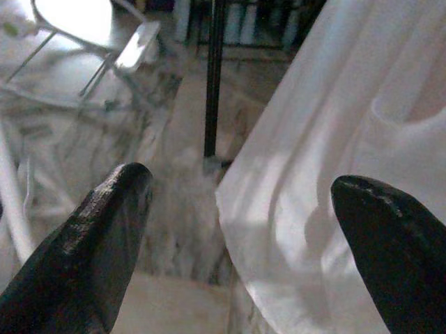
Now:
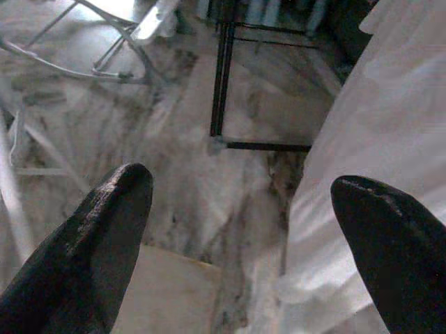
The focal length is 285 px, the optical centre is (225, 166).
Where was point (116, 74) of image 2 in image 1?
[102, 102]
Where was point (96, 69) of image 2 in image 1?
[81, 98]
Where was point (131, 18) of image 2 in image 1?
[110, 44]
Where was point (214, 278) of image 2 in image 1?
[224, 300]
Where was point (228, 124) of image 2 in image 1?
[221, 143]
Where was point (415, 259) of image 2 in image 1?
on the gripper
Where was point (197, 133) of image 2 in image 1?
[190, 155]
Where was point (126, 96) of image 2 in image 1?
[114, 123]
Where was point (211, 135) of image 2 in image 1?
[205, 155]
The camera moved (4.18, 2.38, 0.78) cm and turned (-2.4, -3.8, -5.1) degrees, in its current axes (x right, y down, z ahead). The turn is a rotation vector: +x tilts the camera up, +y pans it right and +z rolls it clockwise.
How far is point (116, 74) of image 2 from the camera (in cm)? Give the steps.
In image 1: (102, 102)
Lens distortion: small
Corrected for the turn = (102, 102) rotated by (2.4, 3.8, 5.1) degrees = (129, 81)
Parallax in x = 129 - 116 = 13 px
Pixels from centre = 129 - 225 = -96 px
Depth = (focal length * move right - pixels from centre * move ahead) / parallax = (285 * 4.18 - (-96) * 0.78) / 13 = (1191.3 - (-74.88)) / 13 = 1266.18 / 13 = 97.4 cm
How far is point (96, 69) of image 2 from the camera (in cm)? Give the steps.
In image 1: (81, 98)
Lens distortion: small
Corrected for the turn = (81, 98) rotated by (2.4, 3.8, 5.1) degrees = (109, 76)
Parallax in x = 109 - 96 = 13 px
Pixels from centre = 109 - 225 = -116 px
Depth = (focal length * move right - pixels from centre * move ahead) / parallax = (285 * 4.18 - (-116) * 0.78) / 13 = (1191.3 - (-90.48)) / 13 = 1281.78 / 13 = 98.6 cm
